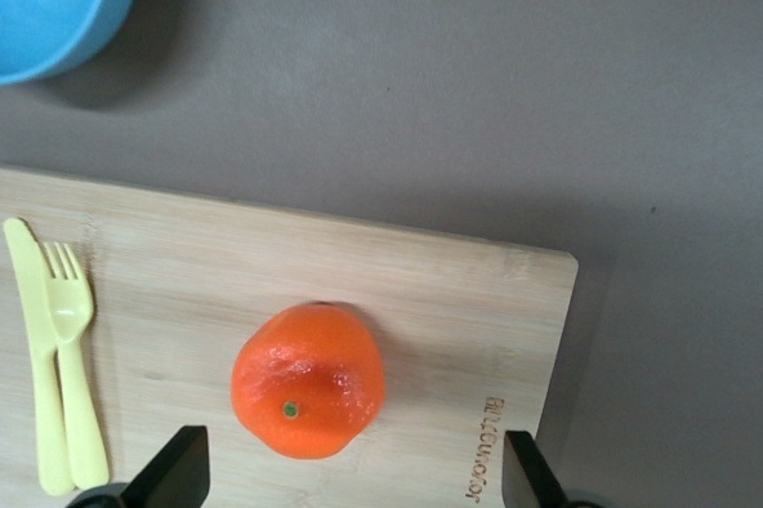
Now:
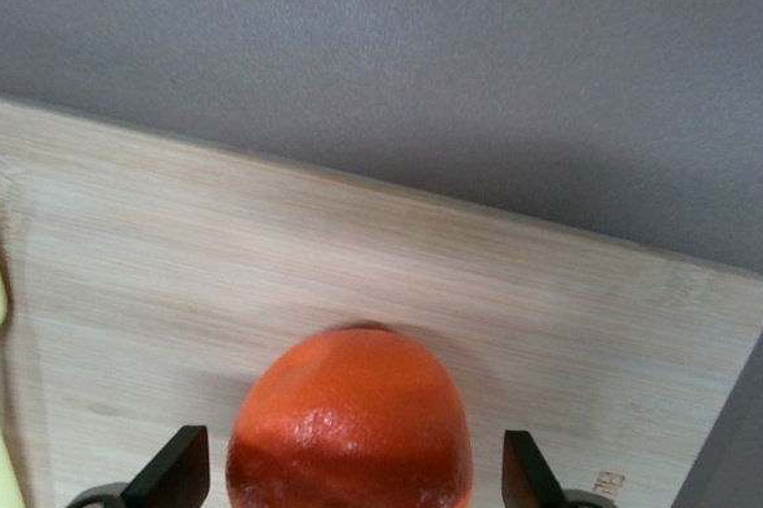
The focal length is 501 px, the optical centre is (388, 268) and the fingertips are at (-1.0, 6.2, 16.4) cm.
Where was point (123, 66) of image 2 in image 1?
[160, 155]
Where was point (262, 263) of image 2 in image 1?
[249, 269]
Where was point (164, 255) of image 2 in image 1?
[189, 269]
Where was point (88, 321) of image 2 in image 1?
[143, 315]
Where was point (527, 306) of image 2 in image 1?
[418, 284]
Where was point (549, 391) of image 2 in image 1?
[442, 341]
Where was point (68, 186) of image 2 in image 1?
[130, 230]
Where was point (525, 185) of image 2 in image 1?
[412, 208]
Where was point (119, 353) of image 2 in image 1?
[163, 336]
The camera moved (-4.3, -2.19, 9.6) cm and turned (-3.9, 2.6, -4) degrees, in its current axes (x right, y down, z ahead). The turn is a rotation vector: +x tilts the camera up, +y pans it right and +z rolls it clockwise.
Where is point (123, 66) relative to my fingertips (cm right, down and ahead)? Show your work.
Match in image 1: (160, 155)
Lens distortion: small
Without the rotation = (160, 155) rotated by (3.9, -2.6, 4) degrees = (137, 98)
Parallax in y = 98 - 66 = 32 px
Pixels from centre = 98 - 268 = -170 px
Depth = (focal length * move down - pixels from centre * move ahead) / parallax = (501 * (-2.19) - (-170) * 9.6) / 32 = (-1097.19 - (-1632)) / 32 = 534.81 / 32 = 16.7 cm
Right of the camera ~ -9.0 cm
Down from the camera ~ -6.8 cm
Offset = (right, down, depth) - fingertips = (-9.0, -6.8, 16.7) - (-1.0, 6.2, 16.4) = (-8.0, -13.0, 0.3) cm
Between the fingers? no
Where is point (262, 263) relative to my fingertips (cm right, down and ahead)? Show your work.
Match in image 1: (249, 269)
Lens distortion: small
Without the rotation = (249, 269) rotated by (3.9, -2.6, 4) degrees = (225, 224)
Parallax in y = 224 - 263 = -39 px
Pixels from centre = 224 - 268 = -44 px
Depth = (focal length * move down - pixels from centre * move ahead) / parallax = (501 * (-2.19) - (-44) * 9.6) / (-39) = (-1097.19 - (-422.4)) / (-39) = -674.79 / (-39) = 17.3 cm
Right of the camera = (x - centre x) * depth / focal length = (262 - 388) * 17.3 / 501 = -4.4 cm
Down from the camera = (y - centre y) * depth / focal length = (263 - 268) * 17.3 / 501 = -0.2 cm
Offset = (right, down, depth) - fingertips = (-4.4, -0.2, 17.3) - (-1.0, 6.2, 16.4) = (-3.4, -6.4, 0.9) cm
Between the fingers? no
